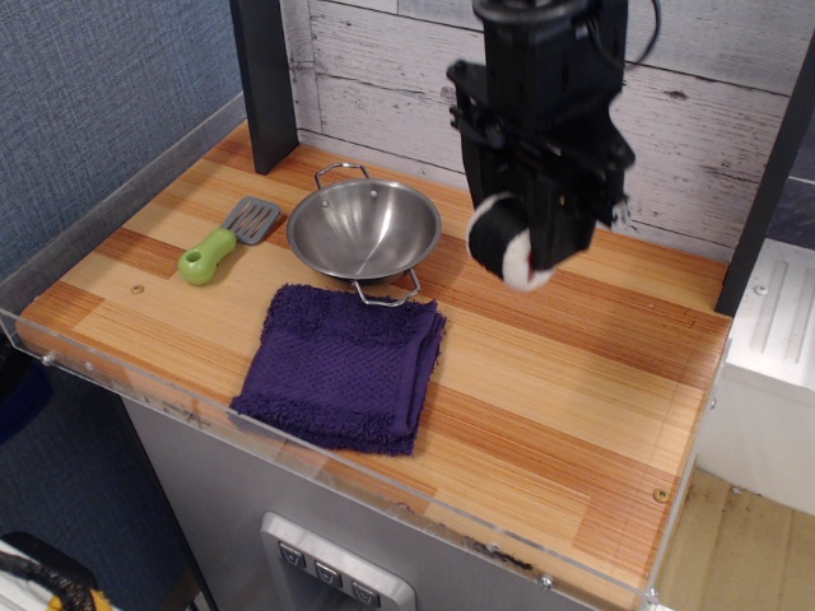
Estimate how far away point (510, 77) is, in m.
0.283
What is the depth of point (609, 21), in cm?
27.7
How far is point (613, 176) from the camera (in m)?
0.273
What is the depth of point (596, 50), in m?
0.282
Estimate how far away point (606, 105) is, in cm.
29.4
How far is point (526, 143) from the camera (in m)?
0.314
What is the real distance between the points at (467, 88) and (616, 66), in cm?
6.0
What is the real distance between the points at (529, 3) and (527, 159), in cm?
6.7
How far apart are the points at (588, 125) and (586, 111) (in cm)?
1.0
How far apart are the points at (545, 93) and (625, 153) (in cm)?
3.7
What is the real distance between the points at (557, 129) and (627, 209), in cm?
3.9
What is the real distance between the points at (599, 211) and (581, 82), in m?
0.049
